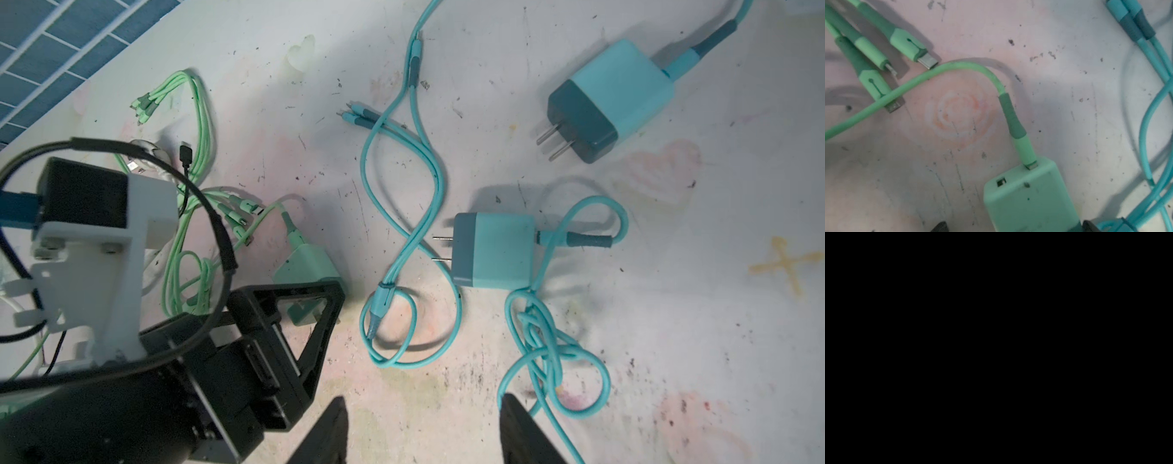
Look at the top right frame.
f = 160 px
The mint-green plastic cube charger plug @ (1028, 201) appears at a camera distance of 77 millimeters.
Laterally, the mint-green plastic cube charger plug @ (1028, 201) lies away from the gripper tips by 8 millimeters right.
In the camera picture, the vertical way to aim at the mint-green plastic cube charger plug @ (1028, 201) is up.
